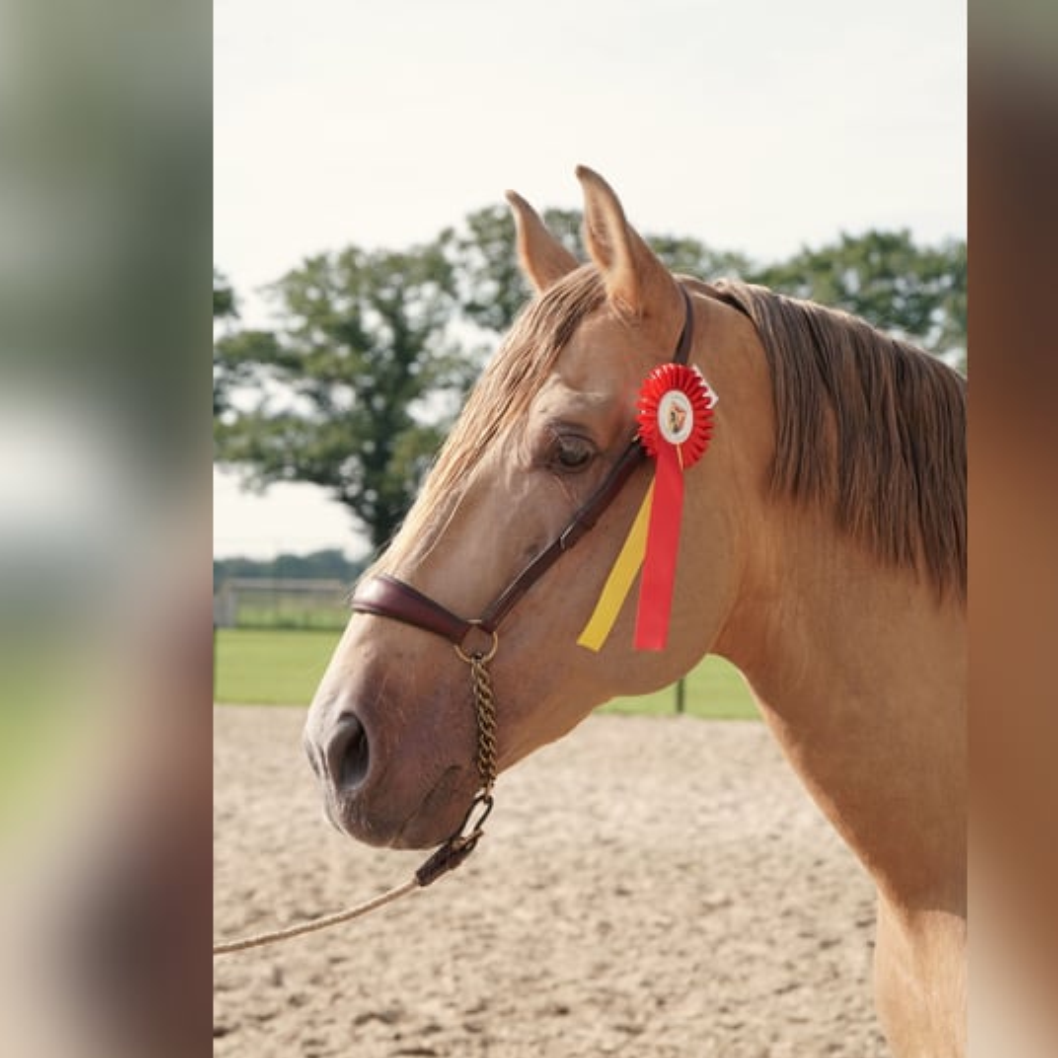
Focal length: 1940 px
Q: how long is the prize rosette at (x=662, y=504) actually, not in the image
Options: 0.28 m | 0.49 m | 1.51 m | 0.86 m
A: 0.28 m
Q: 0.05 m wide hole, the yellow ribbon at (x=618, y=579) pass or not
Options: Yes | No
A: Yes
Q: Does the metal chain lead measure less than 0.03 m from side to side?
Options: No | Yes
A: Yes
